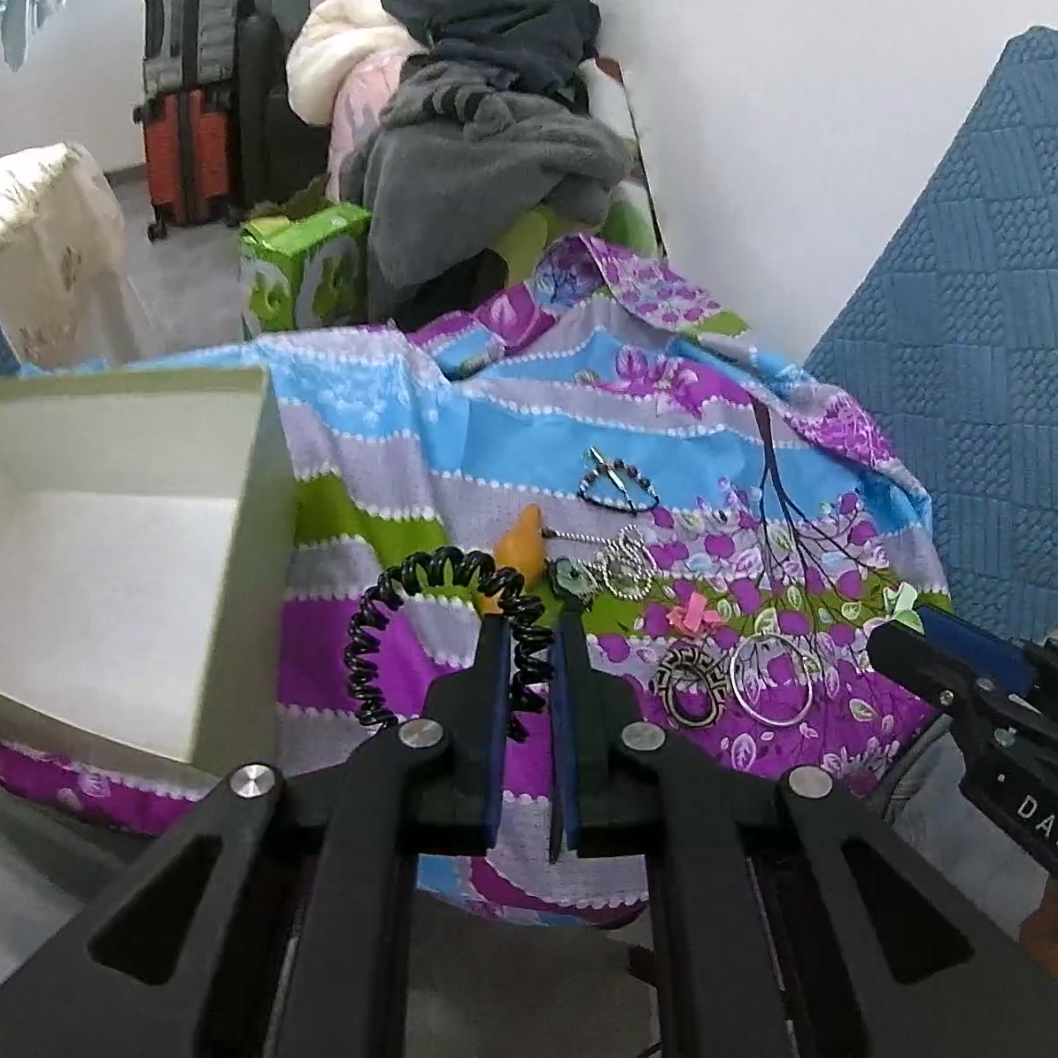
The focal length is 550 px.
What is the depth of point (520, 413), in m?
0.396
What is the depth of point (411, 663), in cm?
24.3
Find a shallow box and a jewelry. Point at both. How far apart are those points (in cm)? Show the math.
Shallow box: at (71, 576), depth ≈ 24.2 cm
Jewelry: at (606, 468), depth ≈ 37.7 cm
Gap in the image plane ≈ 34.0 cm
Depth gap = 37.7 − 24.2 = 13.5 cm
Distance = √(gap in the image plane² + depth gap²) = √(34.0² + 13.5²) = 36.6 cm
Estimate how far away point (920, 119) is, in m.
0.329
